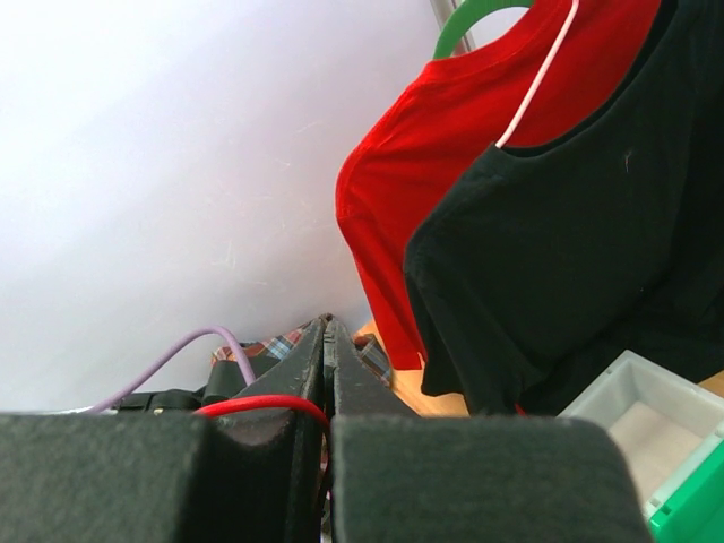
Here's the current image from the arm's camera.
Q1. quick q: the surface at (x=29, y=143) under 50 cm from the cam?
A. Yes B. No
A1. B

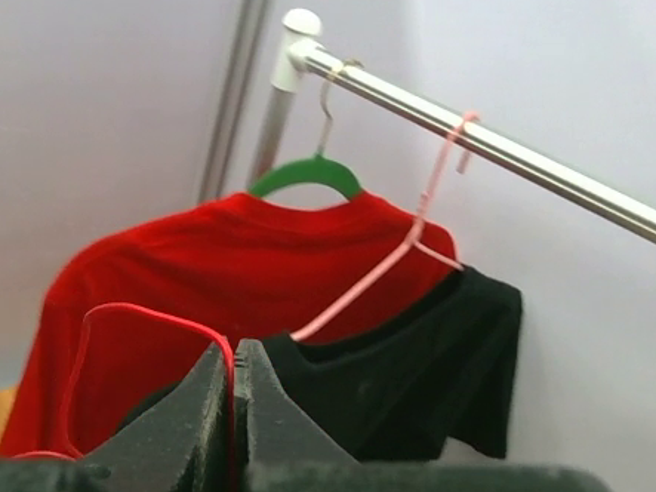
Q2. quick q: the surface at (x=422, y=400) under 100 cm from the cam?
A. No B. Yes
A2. B

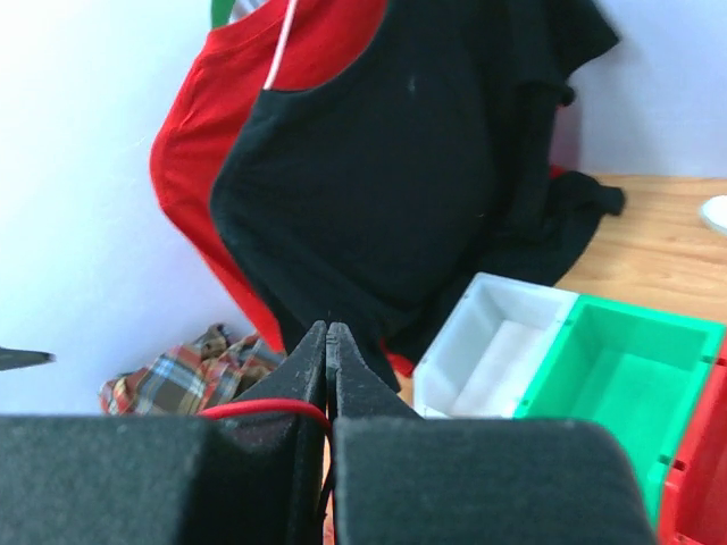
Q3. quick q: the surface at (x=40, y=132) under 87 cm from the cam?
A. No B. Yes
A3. B

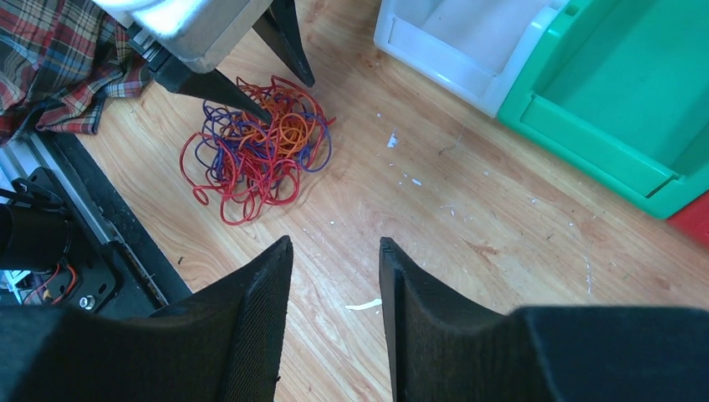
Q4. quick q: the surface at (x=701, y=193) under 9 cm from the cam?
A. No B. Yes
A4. A

